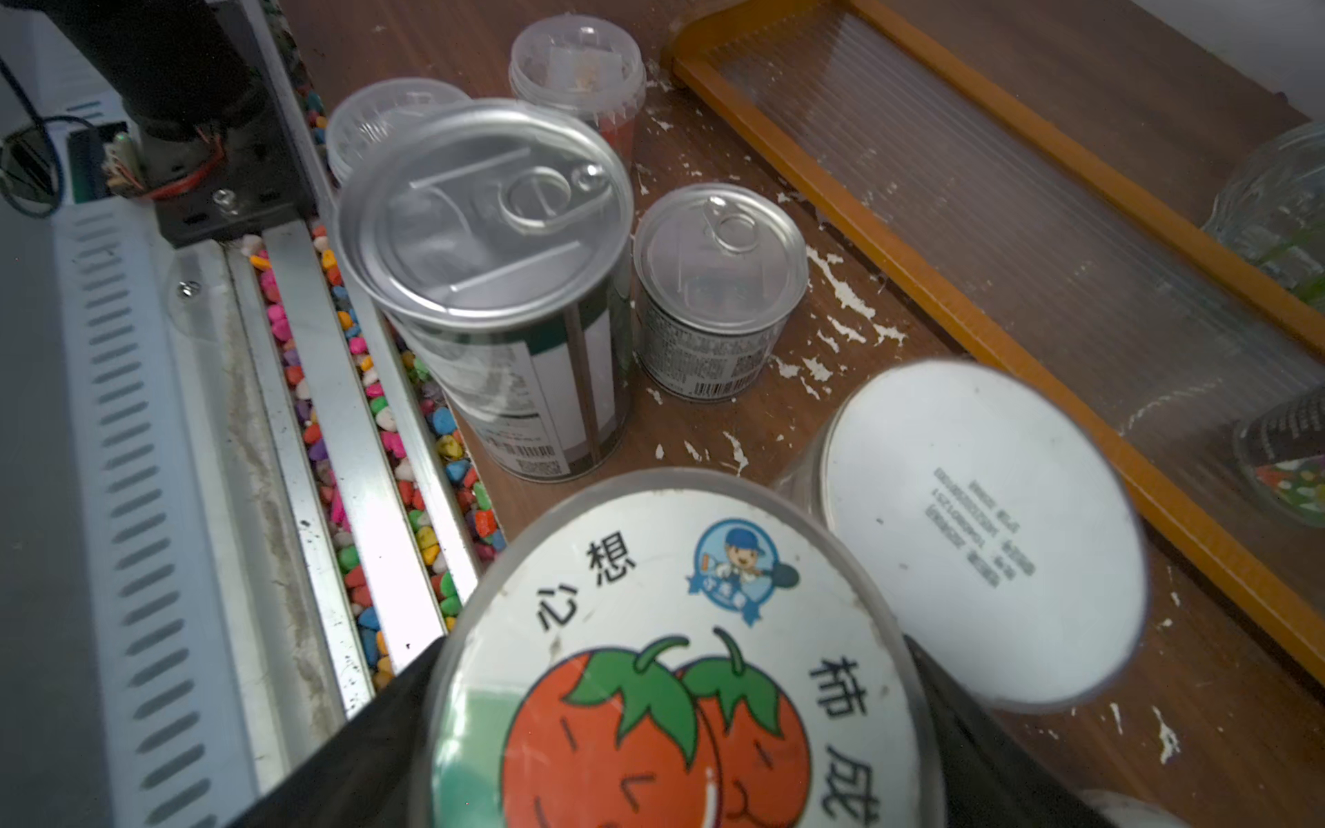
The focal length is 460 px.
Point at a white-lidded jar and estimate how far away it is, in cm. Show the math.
Location: (577, 64)
Endpoints: (522, 32), (640, 108)
Apparent size = sqrt((640 - 522)^2 + (108 - 32)^2) = 140 px
Real size: about 7.4 cm
Depth = focal length * real size / apparent size = 460 * 7.4 / 140 = 24.3 cm
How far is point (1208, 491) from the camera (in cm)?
23.3
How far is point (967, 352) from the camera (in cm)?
25.9
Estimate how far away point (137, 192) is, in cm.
24.8
